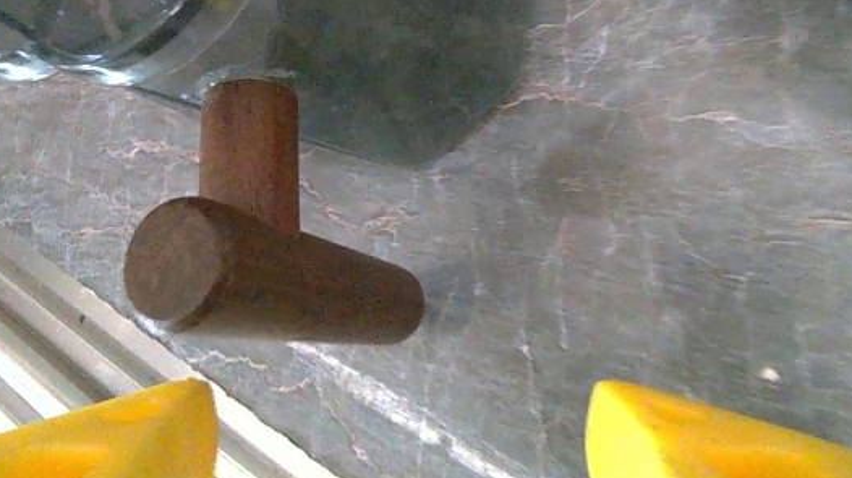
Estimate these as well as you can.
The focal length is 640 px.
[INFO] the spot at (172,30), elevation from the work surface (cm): 10.0
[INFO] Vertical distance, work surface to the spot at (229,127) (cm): 8.0
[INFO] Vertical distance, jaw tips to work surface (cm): 6.9
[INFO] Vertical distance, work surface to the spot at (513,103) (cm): 0.0
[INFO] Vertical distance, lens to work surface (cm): 15.8
